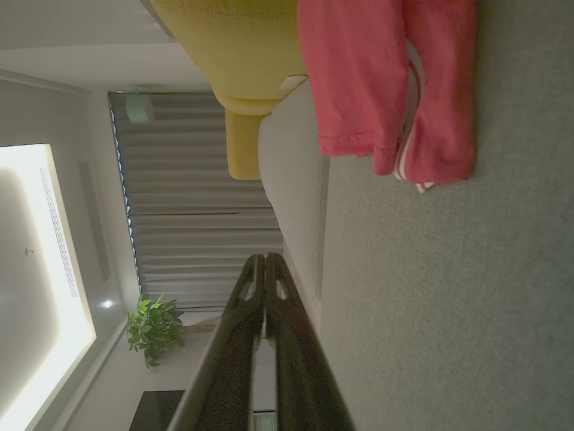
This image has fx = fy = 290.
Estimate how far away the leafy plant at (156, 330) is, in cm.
341.4
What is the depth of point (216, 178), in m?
3.792
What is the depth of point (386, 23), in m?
0.152
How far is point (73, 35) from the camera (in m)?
1.546
